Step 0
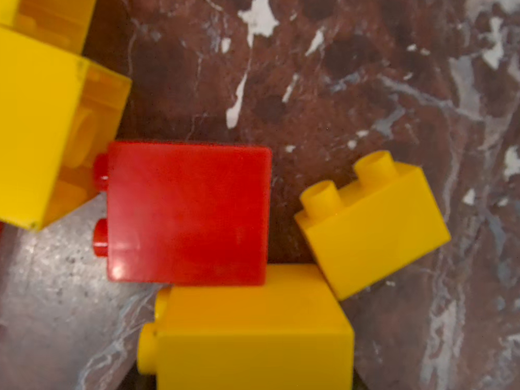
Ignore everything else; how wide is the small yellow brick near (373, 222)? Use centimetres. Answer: 3.2 cm.
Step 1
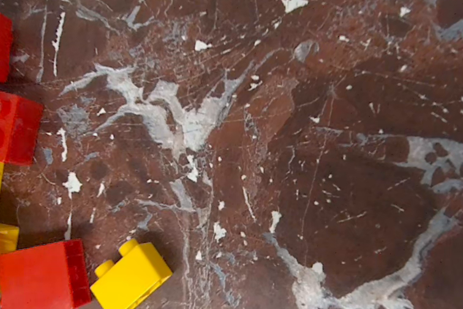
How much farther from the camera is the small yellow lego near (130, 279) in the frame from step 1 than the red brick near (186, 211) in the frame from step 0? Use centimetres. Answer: 11.4 cm.
